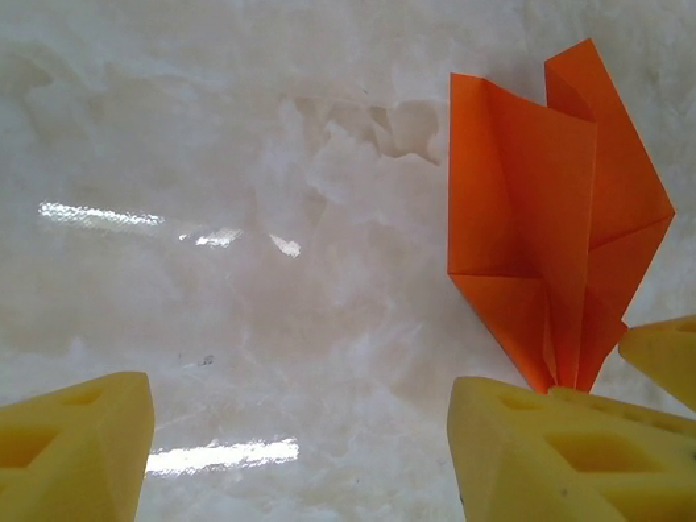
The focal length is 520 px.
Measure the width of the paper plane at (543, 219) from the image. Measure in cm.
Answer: 10.5
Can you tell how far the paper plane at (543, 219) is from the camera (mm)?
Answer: 251
